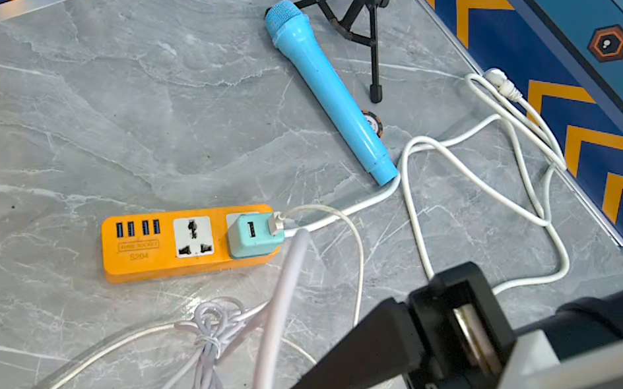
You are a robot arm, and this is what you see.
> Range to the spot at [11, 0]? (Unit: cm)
About 45.9cm.
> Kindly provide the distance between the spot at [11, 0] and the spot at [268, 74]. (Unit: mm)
About 297mm.
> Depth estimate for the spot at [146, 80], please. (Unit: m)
About 0.463m.
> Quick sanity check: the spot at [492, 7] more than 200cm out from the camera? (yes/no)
No.
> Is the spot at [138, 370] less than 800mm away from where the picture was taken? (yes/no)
Yes.
